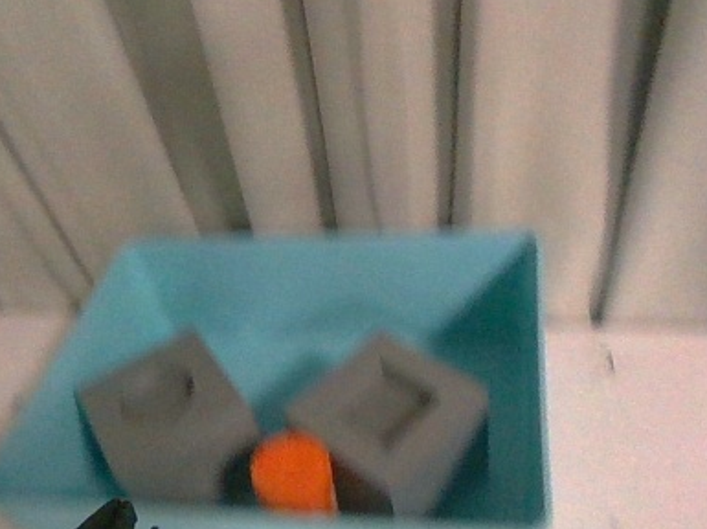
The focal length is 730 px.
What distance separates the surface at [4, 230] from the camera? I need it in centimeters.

59.6

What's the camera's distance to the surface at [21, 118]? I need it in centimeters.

52.6

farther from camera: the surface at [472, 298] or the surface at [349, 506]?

surface at [472, 298]

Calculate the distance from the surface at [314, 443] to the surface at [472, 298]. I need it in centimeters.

18.7

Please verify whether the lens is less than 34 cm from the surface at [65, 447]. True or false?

false

